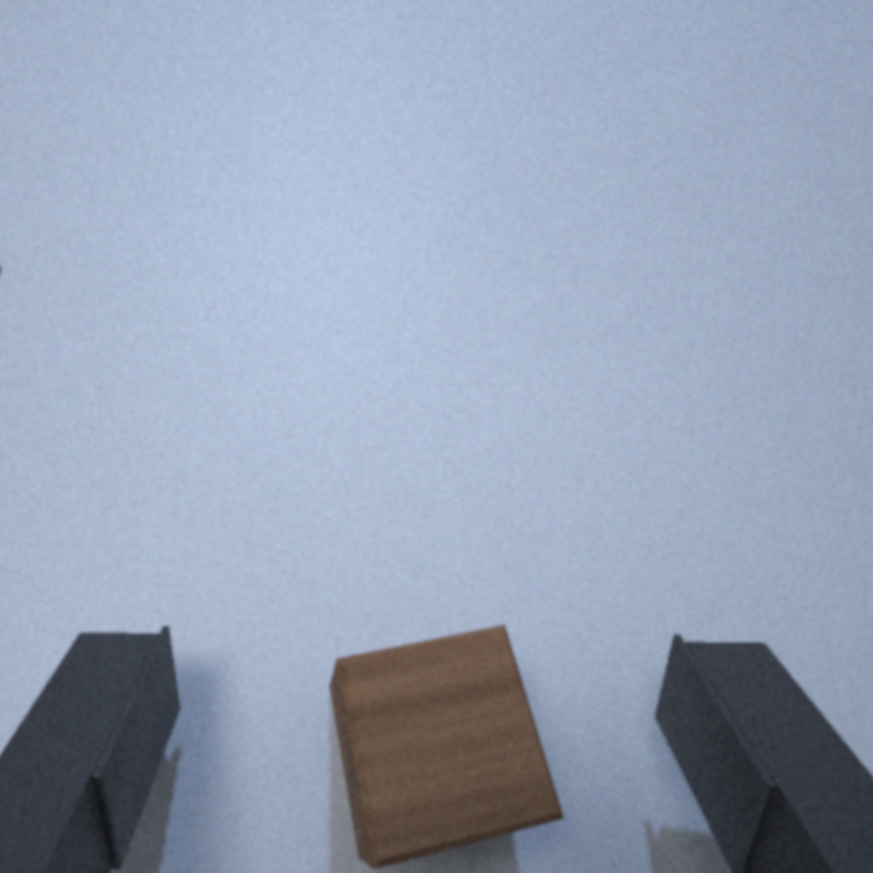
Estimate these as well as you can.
The surface at (592, 6): left or right of the hand? Format: JSON
Answer:
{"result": "right"}
Report fingertip-to-cube at (439, 746) range. Measure in centimetres. Format: JSON
Answer:
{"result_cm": 1.6}
which way to nudge the arm for the surface at (761, 310), left or right
Format: JSON
Answer:
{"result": "right"}
